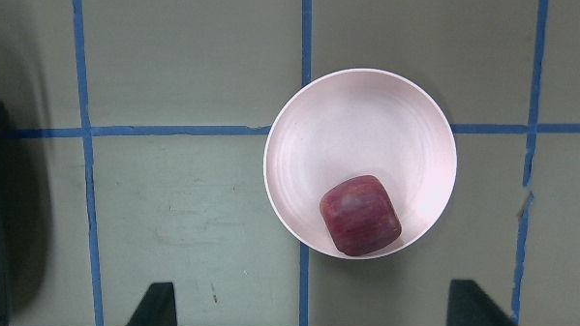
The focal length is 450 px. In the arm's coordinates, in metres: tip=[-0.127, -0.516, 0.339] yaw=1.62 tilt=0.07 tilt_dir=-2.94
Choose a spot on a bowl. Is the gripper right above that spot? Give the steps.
Bowl: pixel (357, 122)
Where the gripper would land: (299, 177)
Error right in the image ≈ 0.063 m
Error up in the image ≈ 0.058 m
Image right, in the arm's axes = (cos(yaw), sin(yaw)) = (cos(1.62), sin(1.62)) = (-0.049, 0.999)
Image up, in the arm's axes = (-sin(yaw), cos(yaw)) = (-0.999, -0.049)
Move = error right × image right + error up × image up = 0.063 × (-0.049, 0.999) + 0.058 × (-0.999, -0.049) = (-0.061, 0.060) m
New position = tip + move = (-0.127, -0.516) + (-0.061, 0.060) = (-0.188, -0.456) m
Distance to move = √((-0.061)² + 0.060²) = 0.086 m
Lined up (within 0.02 m)? 0.086 ≥ 0.02, so no
